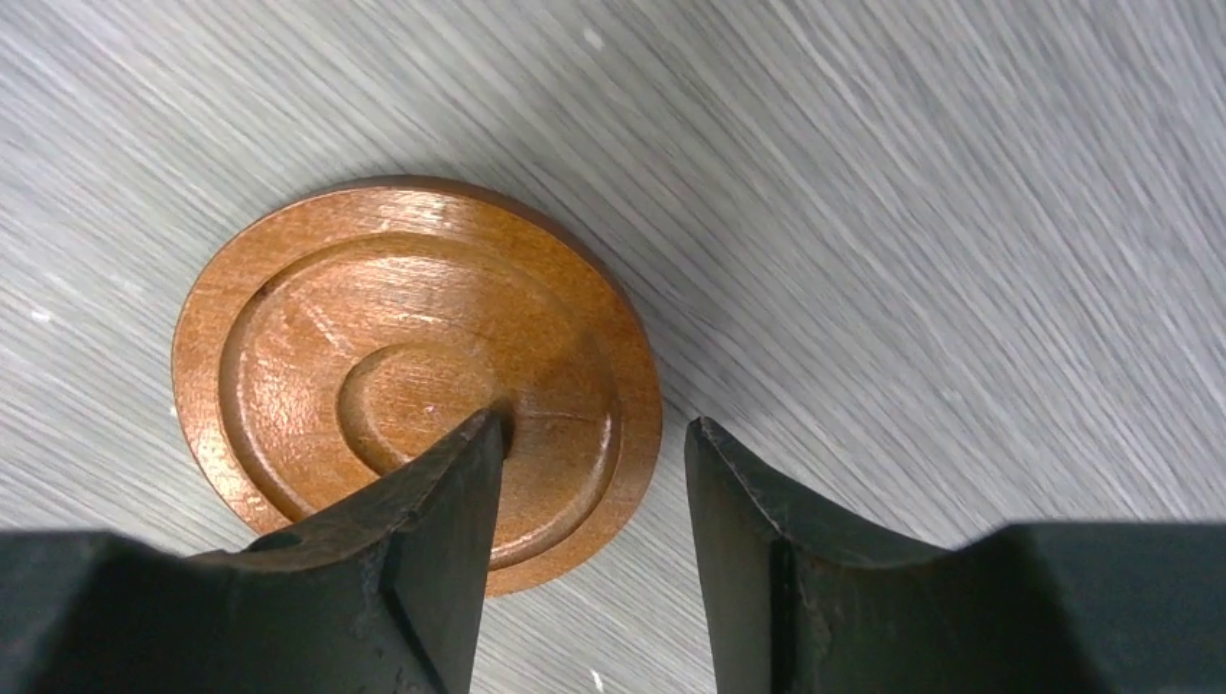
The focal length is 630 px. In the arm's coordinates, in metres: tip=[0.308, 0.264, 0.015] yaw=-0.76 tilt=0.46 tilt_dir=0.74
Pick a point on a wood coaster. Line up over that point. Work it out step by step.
Wood coaster: pixel (406, 302)
Where the gripper would land: (592, 430)
Error right in the image ~ -0.039 m
Error up in the image ~ 0.034 m
Image right, in the arm's axes = (cos(yaw), sin(yaw)) = (cos(-0.76), sin(-0.76)) = (0.725, -0.689)
Image up, in the arm's axes = (-sin(yaw), cos(yaw)) = (0.689, 0.725)
Move = error right * image right + error up * image up = -0.039 * (0.725, -0.689) + 0.034 * (0.689, 0.725) = (-0.005, 0.052) m
Target = tip + move = (0.308, 0.264) + (-0.005, 0.052) = (0.303, 0.316) m
Length of the move = sqrt((-0.005)**2 + 0.052**2) = 0.052 m
Lined up already (within 0.02 m)? 0.052 >= 0.02, so no
